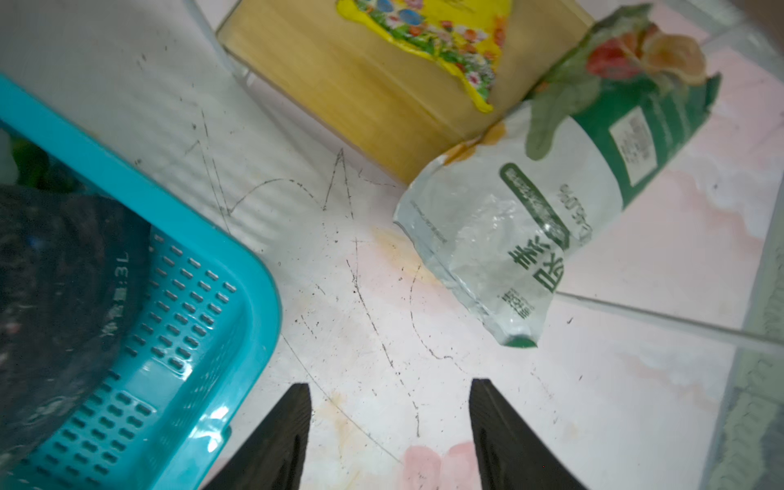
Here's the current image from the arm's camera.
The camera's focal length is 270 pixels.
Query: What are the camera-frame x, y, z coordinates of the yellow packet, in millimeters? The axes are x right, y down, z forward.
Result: (41, -121, 172)
